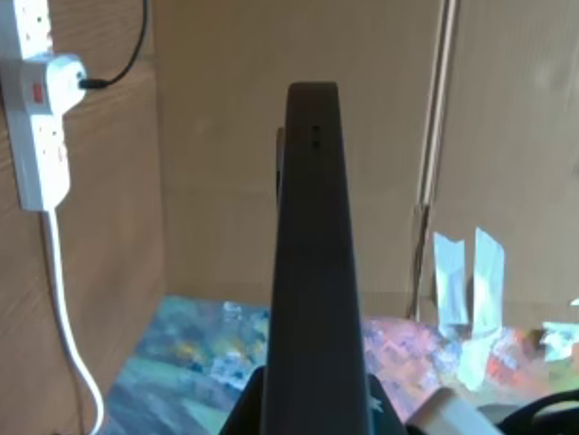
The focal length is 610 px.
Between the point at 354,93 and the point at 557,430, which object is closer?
the point at 557,430

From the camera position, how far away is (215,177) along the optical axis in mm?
1009

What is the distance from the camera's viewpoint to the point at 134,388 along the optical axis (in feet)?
4.04

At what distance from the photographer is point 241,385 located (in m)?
1.20

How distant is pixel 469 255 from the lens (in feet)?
3.30

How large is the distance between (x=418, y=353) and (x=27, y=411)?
2.230 feet

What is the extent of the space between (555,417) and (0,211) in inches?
19.39

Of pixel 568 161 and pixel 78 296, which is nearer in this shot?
pixel 78 296

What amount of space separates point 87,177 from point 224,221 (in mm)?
327

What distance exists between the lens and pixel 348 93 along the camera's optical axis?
0.92 metres

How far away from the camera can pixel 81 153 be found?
72.6 centimetres

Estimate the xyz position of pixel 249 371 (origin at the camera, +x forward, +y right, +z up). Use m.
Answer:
(1.186, -0.074, -0.290)

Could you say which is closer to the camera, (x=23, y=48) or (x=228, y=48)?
(x=23, y=48)

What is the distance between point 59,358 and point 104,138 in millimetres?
269

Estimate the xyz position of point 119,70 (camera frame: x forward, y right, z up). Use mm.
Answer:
(810, -223, 195)

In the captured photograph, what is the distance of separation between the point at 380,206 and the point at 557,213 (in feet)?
0.93

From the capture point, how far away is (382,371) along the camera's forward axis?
1131 millimetres

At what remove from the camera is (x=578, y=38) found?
0.84m

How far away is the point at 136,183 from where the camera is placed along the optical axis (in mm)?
911

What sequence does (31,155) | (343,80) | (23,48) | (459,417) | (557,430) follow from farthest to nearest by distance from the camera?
(343,80) > (31,155) > (23,48) > (557,430) > (459,417)

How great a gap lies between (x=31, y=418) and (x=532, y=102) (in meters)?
0.77

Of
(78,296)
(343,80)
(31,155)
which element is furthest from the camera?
(343,80)

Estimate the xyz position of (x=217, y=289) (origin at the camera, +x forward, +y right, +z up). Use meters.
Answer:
(1.093, -0.125, -0.124)
